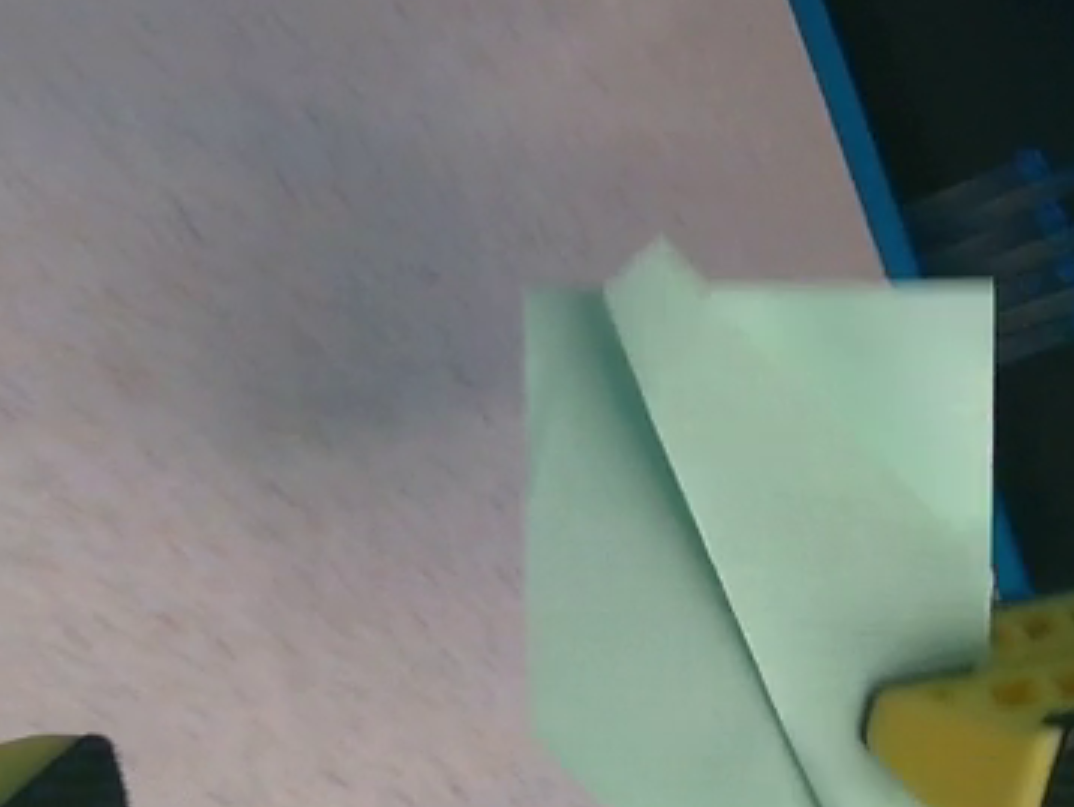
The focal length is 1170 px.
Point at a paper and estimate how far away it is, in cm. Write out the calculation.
Location: (763, 469)
Opposite edges: (532, 669), (934, 669)
Apparent size = 934 − 532 = 402 px
Physical size ≈ 8.8 cm
Depth = focal length × physical size ÷ apparent size = 1170 × 8.8 ÷ 402 = 25.6 cm
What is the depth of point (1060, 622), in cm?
25.3
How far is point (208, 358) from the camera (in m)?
0.392
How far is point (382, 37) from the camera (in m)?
0.500
